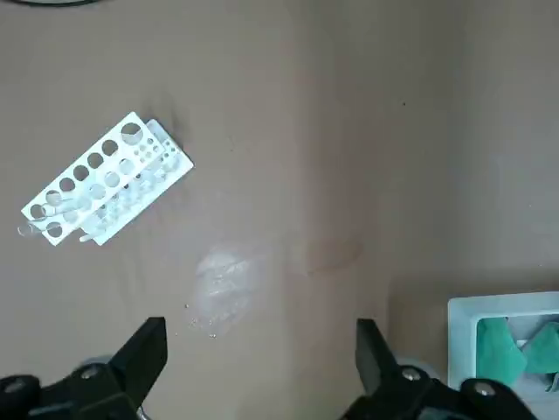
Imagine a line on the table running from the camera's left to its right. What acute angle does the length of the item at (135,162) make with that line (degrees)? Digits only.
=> 39
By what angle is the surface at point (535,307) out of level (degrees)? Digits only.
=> 85
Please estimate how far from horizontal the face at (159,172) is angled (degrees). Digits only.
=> 25
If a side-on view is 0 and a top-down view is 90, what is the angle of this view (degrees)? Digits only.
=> 81
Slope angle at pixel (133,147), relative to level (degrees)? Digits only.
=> 5
